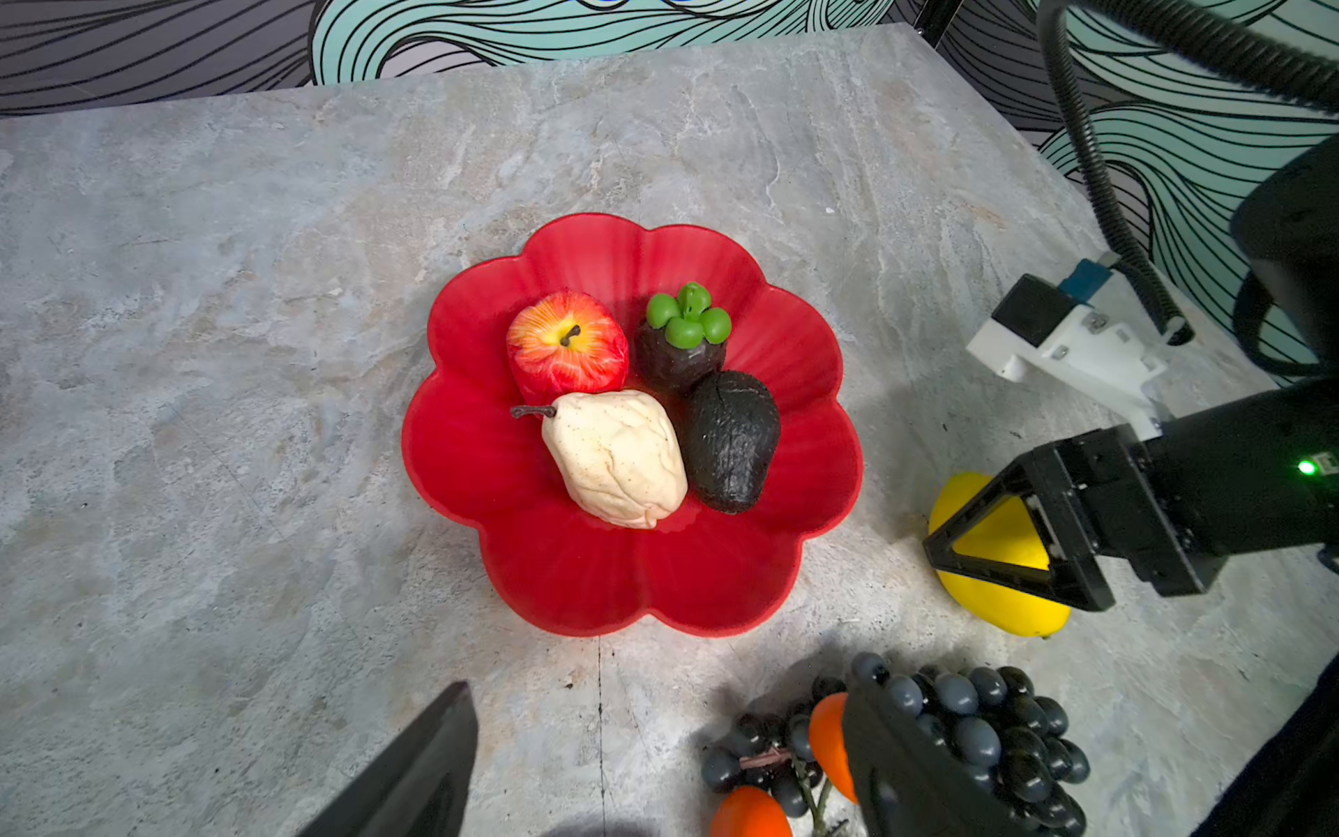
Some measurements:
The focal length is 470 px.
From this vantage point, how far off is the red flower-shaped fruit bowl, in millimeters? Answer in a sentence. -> It's about 251 mm away.
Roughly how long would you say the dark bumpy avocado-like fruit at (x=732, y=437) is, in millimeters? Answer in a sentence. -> I'd put the dark bumpy avocado-like fruit at (x=732, y=437) at 74 mm.
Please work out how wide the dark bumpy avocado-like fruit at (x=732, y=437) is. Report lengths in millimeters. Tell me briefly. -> Somewhere near 50 mm.
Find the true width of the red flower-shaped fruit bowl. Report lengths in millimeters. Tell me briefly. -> Close to 244 mm.
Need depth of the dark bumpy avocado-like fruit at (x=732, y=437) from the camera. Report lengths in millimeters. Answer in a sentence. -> The dark bumpy avocado-like fruit at (x=732, y=437) sits about 255 mm away.
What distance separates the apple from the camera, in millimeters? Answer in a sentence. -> It's about 249 mm away.
